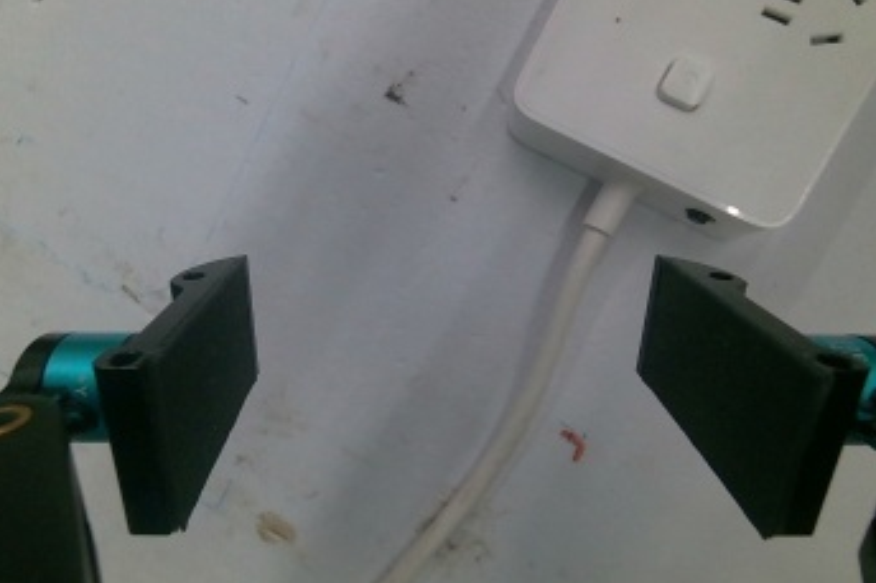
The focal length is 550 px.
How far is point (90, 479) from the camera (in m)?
0.217
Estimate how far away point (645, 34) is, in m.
0.155
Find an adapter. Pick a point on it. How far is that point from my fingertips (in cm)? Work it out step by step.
Where the fingertips would meet: at (447, 321), depth ≈ 11.4 cm
Adapter: at (699, 80), depth ≈ 15.2 cm
Ahead = object depth - fingertip depth = 15.2 - 11.4 = 3.8 cm
Right of the fingertips ≈ 7.3 cm
Down from the fingertips ≈ -6.4 cm
Total distance = sqrt(ahead^2 + right^2 + down^2) = sqrt(3.8^2 + 7.3^2 + (-6.4)^2) = 10.4 cm
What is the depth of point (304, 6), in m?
0.203
